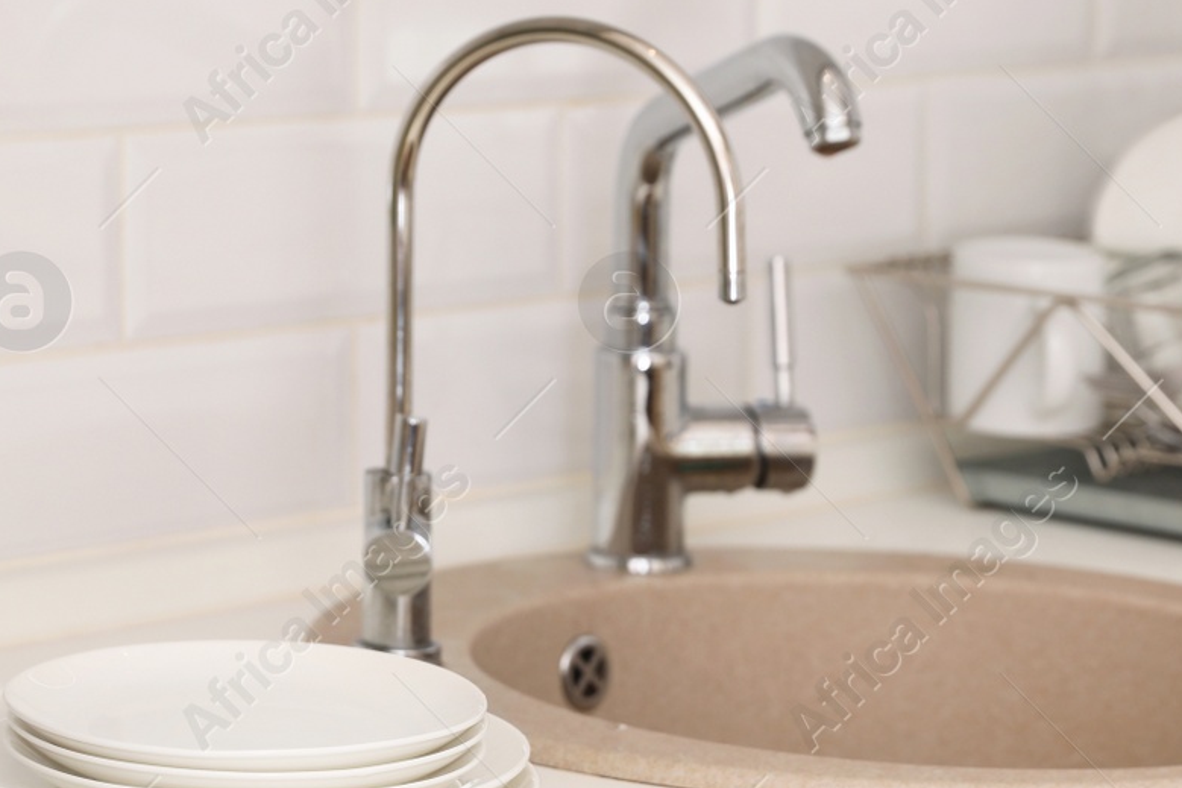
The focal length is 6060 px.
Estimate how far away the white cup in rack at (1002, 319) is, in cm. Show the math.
Endpoints: (1027, 236), (1027, 438)
Actual size ≈ 10.6 cm
Size in the image = 438 - 236 = 202 px
Distance from the camera = focal length · actual size / size in the image = 6060 · 10.6 / 202 = 318.0 cm
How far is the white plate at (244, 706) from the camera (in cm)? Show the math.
Endpoints: (5, 703), (486, 703)
Actual size ≈ 20.6 cm
Size in the image = 486 - 5 = 481 px
Distance from the camera = focal length · actual size / size in the image = 6060 · 20.6 / 481 = 259.5 cm
